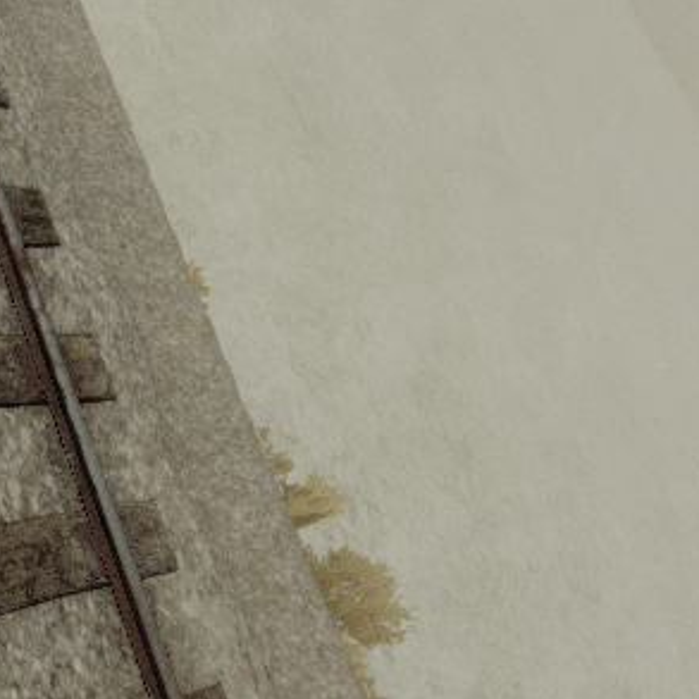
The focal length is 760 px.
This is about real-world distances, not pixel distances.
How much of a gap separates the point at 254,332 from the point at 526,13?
17996mm

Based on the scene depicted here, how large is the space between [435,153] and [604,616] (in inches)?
349

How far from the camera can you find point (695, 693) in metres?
10.7

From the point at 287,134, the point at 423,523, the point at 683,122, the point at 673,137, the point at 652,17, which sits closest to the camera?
the point at 423,523

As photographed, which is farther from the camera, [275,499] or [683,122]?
[683,122]

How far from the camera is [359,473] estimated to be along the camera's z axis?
348 inches

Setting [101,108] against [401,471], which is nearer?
[101,108]

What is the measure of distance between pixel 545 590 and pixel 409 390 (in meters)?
3.19

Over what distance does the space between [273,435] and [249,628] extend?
9.07 ft

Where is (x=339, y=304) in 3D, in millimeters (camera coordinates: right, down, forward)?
(-165, -529, 10533)

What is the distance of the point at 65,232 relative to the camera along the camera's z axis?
20.9ft

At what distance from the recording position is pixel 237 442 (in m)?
6.54

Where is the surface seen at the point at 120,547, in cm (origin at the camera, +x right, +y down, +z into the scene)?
(-153, 133, 483)

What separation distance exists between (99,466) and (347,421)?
4495 mm

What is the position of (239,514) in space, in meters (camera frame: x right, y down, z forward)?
(-0.92, 1.38, 6.13)

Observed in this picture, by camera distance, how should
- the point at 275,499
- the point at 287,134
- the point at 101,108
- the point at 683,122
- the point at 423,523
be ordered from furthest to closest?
the point at 683,122 > the point at 287,134 > the point at 423,523 > the point at 101,108 > the point at 275,499

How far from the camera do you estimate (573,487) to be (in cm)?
1173

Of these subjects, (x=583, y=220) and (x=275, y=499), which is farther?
(x=583, y=220)

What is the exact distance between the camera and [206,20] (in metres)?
12.3

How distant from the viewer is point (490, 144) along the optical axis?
1706 cm

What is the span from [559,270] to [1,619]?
530 inches

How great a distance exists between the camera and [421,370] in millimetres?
10881

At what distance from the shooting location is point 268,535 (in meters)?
6.19
